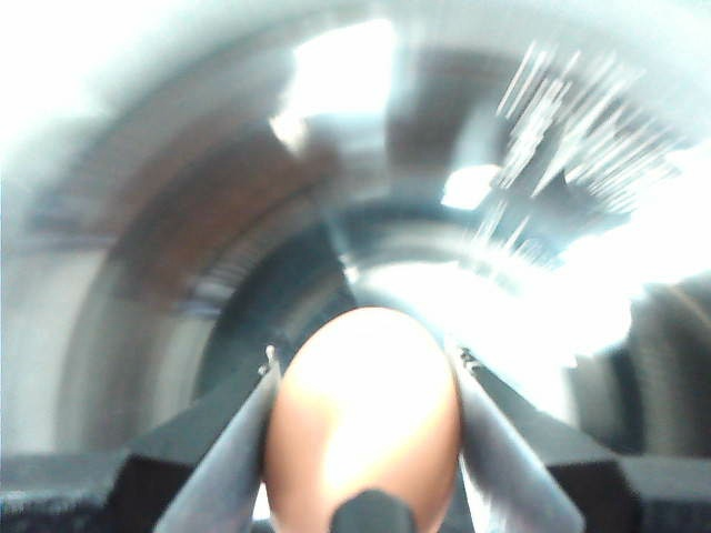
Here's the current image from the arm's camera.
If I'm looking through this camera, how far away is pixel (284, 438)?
From the viewpoint of this photo, pixel (284, 438) is 3.9 inches away.
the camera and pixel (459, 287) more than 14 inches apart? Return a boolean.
false
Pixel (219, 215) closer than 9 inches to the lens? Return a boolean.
true
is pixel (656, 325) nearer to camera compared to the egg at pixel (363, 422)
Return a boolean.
false
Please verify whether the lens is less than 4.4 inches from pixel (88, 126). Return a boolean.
false
